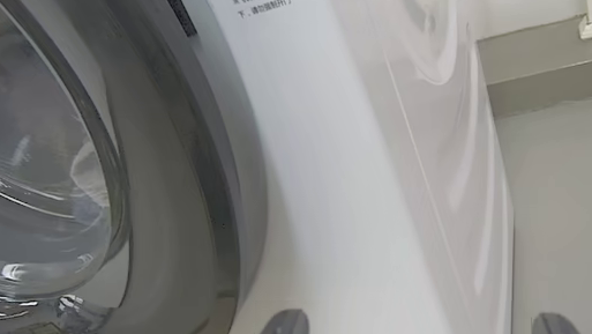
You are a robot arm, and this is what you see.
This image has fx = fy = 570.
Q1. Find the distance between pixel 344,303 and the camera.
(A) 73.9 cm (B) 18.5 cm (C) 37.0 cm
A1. C

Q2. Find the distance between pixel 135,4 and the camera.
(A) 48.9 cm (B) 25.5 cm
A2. B

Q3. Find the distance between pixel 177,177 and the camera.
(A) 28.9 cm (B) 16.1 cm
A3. A

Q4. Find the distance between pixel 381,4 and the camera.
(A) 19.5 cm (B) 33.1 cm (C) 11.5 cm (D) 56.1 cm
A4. B

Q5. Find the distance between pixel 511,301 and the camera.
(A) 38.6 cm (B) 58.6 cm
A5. B

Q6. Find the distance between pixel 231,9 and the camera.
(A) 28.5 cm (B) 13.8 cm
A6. A

